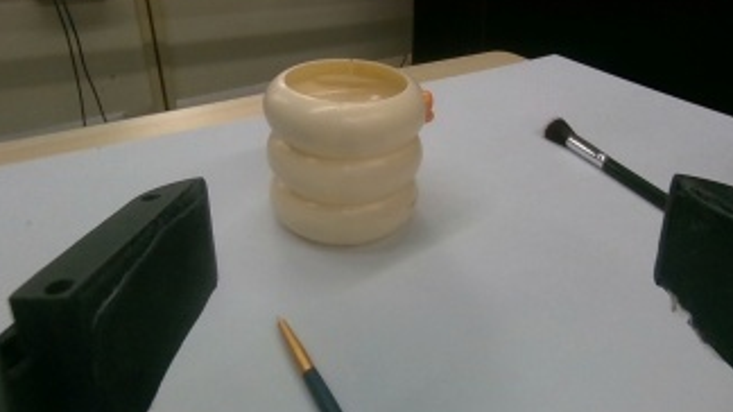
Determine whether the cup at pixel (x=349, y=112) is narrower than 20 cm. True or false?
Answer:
True.
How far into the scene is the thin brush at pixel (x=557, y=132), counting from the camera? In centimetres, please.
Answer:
46.5 cm.
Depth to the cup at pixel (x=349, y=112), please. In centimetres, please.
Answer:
27.4 cm.
